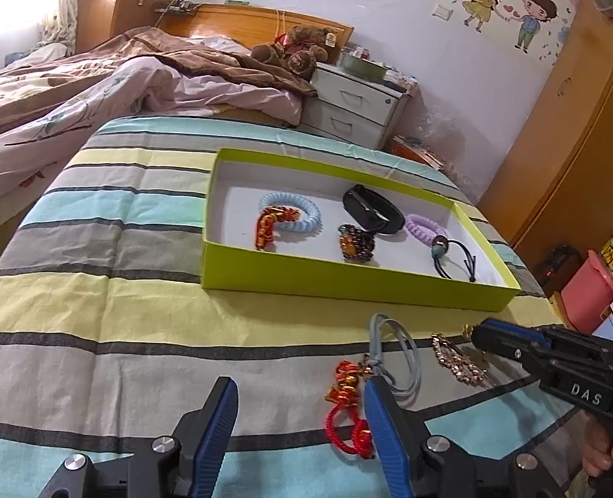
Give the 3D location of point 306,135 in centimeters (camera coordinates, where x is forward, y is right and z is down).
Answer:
(45.3, 0.0, -17.3)

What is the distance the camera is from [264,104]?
1.062m

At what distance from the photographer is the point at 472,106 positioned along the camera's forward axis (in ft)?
4.614

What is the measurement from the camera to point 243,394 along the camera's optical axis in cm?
13.6

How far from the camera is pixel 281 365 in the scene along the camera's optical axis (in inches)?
6.16

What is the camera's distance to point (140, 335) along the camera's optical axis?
14.2 cm

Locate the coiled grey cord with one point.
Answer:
(396, 359)

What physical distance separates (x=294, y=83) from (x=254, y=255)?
1300 mm

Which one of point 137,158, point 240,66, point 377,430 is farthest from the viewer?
point 240,66

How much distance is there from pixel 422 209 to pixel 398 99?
3.397 feet

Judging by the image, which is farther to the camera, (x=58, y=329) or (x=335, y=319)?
(x=335, y=319)

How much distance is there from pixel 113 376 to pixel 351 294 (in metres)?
0.152

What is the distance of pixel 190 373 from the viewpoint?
0.136 metres

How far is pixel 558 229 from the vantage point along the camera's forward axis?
80.7cm

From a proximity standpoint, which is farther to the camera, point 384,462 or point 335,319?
point 335,319

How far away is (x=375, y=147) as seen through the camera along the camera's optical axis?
132.1 centimetres

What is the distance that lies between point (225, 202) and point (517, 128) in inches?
69.36

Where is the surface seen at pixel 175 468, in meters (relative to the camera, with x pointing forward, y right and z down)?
(0.061, -0.035, 0.056)
